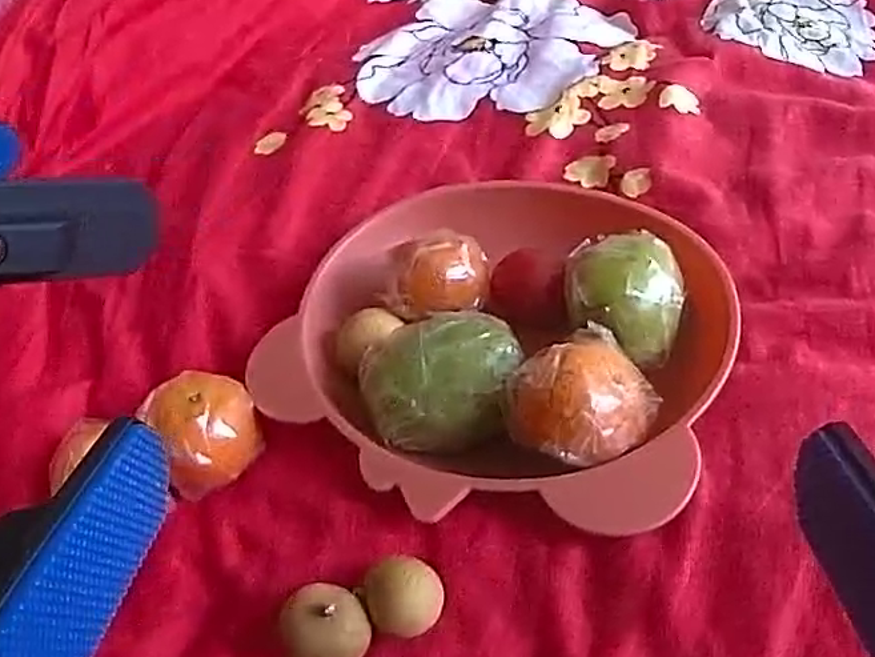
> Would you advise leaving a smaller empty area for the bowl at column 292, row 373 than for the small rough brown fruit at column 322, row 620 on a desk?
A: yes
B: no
B
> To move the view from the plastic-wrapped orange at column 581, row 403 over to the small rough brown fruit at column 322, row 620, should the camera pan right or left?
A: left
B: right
A
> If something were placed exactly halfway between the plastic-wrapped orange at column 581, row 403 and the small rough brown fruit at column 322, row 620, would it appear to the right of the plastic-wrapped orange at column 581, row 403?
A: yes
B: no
B
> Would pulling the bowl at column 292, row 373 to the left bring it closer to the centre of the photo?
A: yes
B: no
B
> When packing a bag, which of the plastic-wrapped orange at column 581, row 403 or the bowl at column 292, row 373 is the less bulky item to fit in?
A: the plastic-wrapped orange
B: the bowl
A
